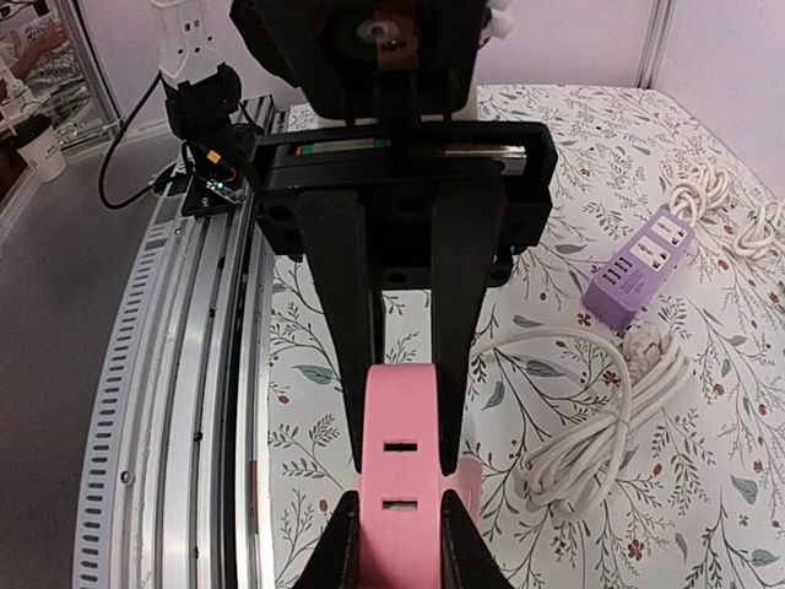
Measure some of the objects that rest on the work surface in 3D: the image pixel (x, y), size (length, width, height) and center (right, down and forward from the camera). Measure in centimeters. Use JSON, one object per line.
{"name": "purple power strip", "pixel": [632, 279], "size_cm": [15.7, 5.0, 3.1], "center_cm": [23.6, -2.4, 34.5]}

